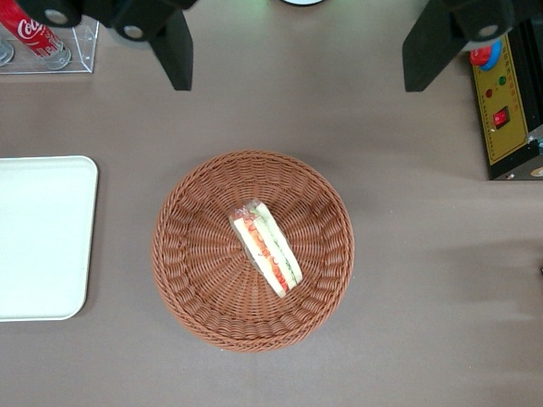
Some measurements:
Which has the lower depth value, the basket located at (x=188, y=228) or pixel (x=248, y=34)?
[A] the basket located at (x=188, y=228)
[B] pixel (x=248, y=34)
A
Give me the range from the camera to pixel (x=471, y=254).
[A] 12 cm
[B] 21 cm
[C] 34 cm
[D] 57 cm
D
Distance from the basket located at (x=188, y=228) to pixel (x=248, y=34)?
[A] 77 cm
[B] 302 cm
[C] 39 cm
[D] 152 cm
C
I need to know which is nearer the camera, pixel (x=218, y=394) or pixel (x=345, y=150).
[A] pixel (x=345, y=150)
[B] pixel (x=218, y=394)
B
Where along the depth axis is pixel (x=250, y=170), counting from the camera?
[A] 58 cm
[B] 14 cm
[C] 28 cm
A
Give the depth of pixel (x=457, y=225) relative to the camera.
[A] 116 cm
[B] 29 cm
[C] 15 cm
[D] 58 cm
D
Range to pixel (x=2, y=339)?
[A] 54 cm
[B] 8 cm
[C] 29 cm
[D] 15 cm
A
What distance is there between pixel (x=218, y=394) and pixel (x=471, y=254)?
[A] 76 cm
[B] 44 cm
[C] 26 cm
B
